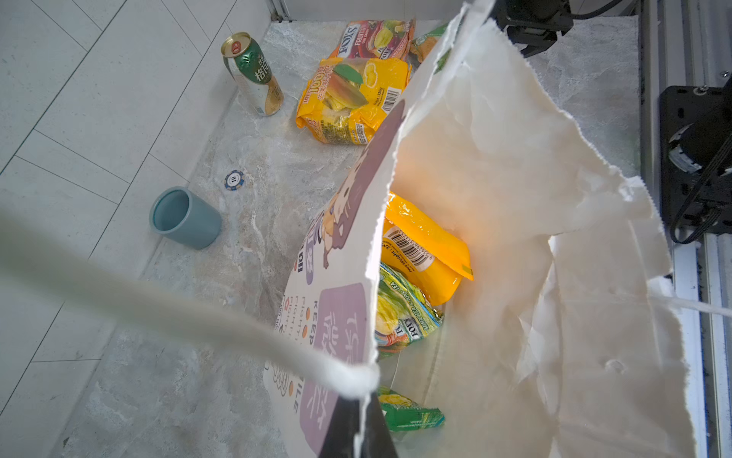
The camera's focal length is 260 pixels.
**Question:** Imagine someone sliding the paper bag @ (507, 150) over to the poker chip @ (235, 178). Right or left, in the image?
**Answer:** left

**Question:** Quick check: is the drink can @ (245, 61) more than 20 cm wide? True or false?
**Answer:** false

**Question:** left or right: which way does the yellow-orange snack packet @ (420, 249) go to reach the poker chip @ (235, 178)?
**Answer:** left

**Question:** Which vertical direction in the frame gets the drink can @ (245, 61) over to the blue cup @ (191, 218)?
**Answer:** down

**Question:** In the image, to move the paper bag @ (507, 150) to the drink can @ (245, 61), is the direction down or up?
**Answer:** up

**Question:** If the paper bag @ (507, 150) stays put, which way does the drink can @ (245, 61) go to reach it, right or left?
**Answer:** right

